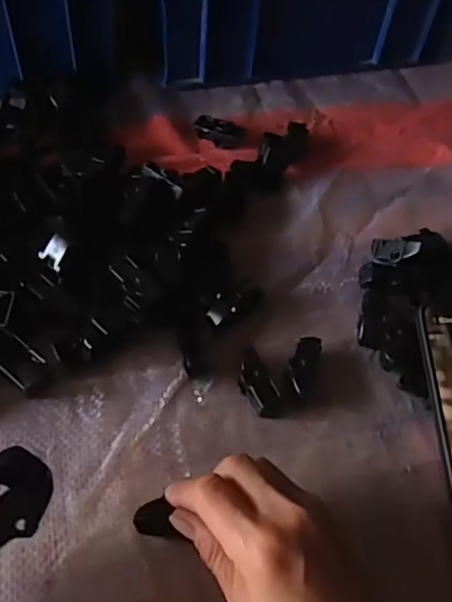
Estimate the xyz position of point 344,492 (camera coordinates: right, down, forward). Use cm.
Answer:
(7.1, 11.3, 34.3)

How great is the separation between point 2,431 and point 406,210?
1.152 ft

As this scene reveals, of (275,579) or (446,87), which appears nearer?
(275,579)

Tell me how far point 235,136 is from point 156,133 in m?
0.07

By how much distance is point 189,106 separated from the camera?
21.52 inches

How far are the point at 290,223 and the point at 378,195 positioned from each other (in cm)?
9.2

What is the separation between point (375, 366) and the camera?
0.40 meters

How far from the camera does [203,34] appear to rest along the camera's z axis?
1.722ft

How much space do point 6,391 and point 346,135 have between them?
373 mm

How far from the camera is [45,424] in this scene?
0.36 metres

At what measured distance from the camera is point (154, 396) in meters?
0.37

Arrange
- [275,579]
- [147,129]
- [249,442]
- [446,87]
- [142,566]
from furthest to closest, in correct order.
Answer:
[446,87] > [147,129] > [249,442] > [142,566] > [275,579]

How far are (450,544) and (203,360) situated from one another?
181 mm

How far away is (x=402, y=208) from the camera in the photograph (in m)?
0.48

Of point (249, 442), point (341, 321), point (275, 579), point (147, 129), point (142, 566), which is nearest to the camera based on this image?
point (275, 579)

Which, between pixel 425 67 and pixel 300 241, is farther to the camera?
pixel 425 67

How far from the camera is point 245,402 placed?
1.234 feet

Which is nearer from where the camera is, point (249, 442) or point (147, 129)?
point (249, 442)

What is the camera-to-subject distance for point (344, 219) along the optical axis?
0.47m

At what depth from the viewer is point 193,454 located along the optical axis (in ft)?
1.16

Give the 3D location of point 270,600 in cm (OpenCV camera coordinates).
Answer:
(1.9, 13.0, 25.4)

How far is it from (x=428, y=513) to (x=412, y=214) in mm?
246

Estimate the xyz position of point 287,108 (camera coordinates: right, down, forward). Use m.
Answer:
(0.060, -0.188, 0.552)
